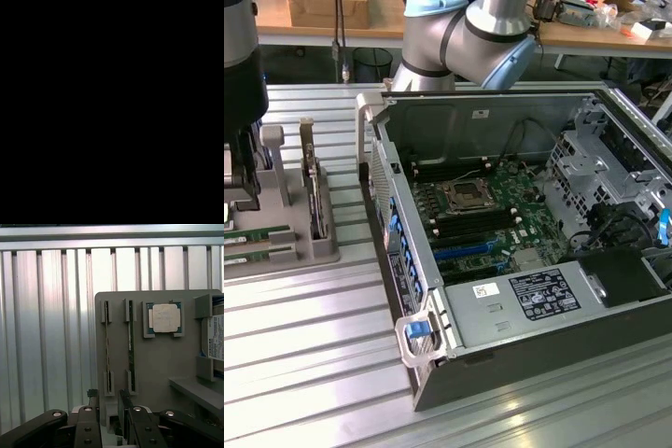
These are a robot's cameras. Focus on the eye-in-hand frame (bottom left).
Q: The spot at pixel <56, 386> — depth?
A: 11.6 inches
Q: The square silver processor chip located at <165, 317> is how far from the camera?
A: 11.3 inches
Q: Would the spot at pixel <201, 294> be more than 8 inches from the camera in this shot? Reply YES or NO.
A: YES
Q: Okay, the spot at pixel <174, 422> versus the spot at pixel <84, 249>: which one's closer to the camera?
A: The spot at pixel <174, 422>
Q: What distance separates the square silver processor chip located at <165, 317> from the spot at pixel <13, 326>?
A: 9.5 inches
